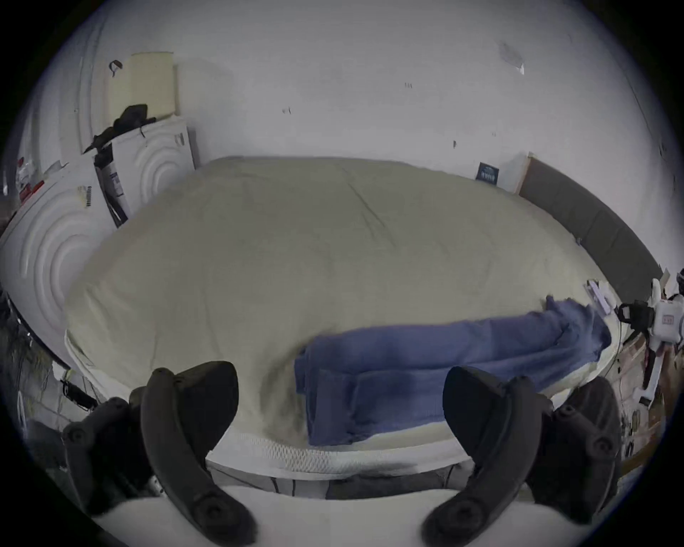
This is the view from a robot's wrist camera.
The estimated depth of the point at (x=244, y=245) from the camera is 348 millimeters.
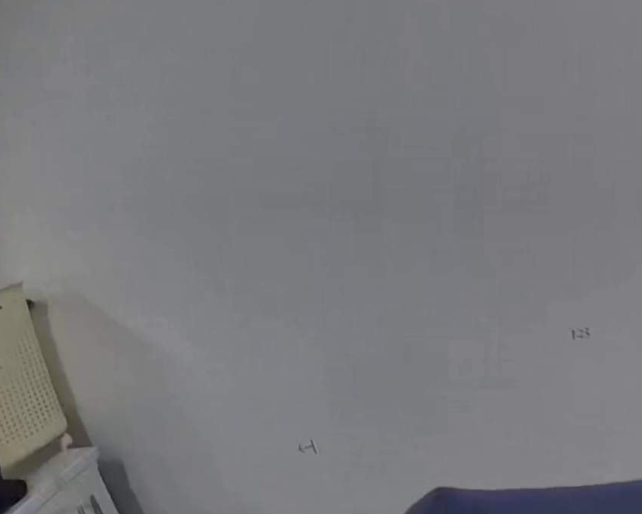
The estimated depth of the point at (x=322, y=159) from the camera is 871 millimeters.
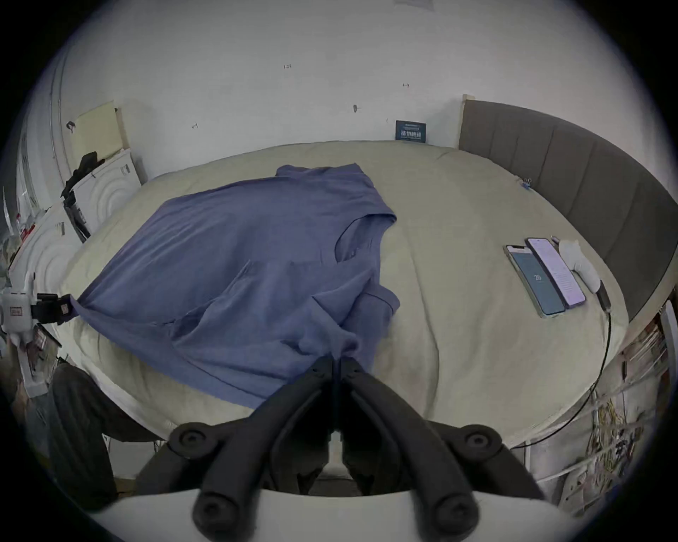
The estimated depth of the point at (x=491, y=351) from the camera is 158 millimeters.
